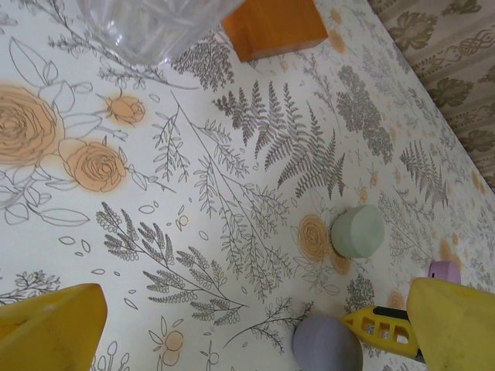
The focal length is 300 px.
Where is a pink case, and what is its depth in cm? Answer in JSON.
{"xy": [444, 270], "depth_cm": 36.9}
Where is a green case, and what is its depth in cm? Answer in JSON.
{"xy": [358, 230], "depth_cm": 25.9}
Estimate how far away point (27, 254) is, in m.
0.134
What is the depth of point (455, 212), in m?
0.495
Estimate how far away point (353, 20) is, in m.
0.397
